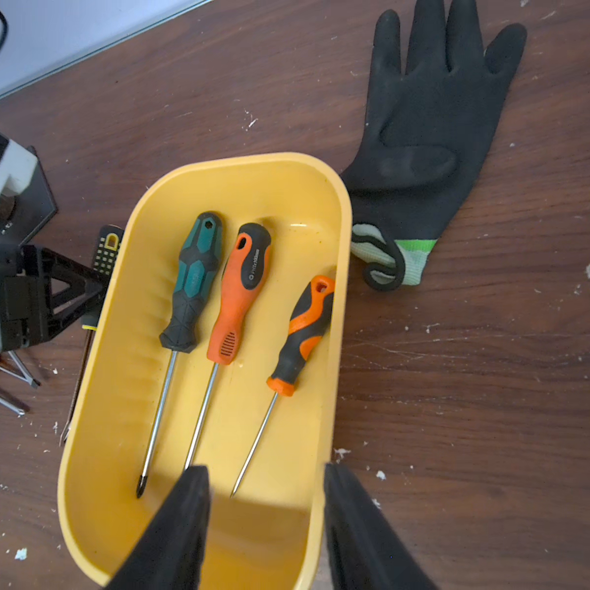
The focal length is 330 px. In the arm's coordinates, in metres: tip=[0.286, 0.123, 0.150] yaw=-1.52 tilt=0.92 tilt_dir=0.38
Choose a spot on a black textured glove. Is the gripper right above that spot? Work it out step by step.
Black textured glove: at (428, 128)
Spot straight below the gripper: (342, 463)
Offset right in the image ≈ 0.083 m
Offset up in the image ≈ 0.209 m
Image right, in the arm's axes = (cos(yaw), sin(yaw)) = (cos(-1.52), sin(-1.52)) = (0.051, -0.999)
Image up, in the arm's axes = (-sin(yaw), cos(yaw)) = (0.999, 0.051)
Move = offset right × image right + offset up × image up = 0.083 × (0.051, -0.999) + 0.209 × (0.999, 0.051) = (0.213, -0.072) m
Goal = tip + move = (0.286, 0.123) + (0.213, -0.072) = (0.499, 0.051) m
Distance to move = √(0.213² + (-0.072)²) = 0.225 m
Lined up (within 0.02 m)? 0.225 ≥ 0.02, so no
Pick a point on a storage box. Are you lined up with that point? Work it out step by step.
Storage box: at (96, 460)
Spot straight below the gripper: (342, 463)
Offset right in the image ≈ -0.157 m
Offset up in the image ≈ -0.002 m
Image right, in the arm's axes = (cos(yaw), sin(yaw)) = (cos(-1.52), sin(-1.52)) = (0.051, -0.999)
Image up, in the arm's axes = (-sin(yaw), cos(yaw)) = (0.999, 0.051)
Move = offset right × image right + offset up × image up = -0.157 × (0.051, -0.999) + (-0.002) × (0.999, 0.051) = (-0.010, 0.157) m
Goal = tip + move = (0.286, 0.123) + (-0.010, 0.157) = (0.276, 0.280) m
Distance to move = √((-0.010)² + 0.157²) = 0.157 m
Lined up (within 0.02 m)? 0.157 ≥ 0.02, so no
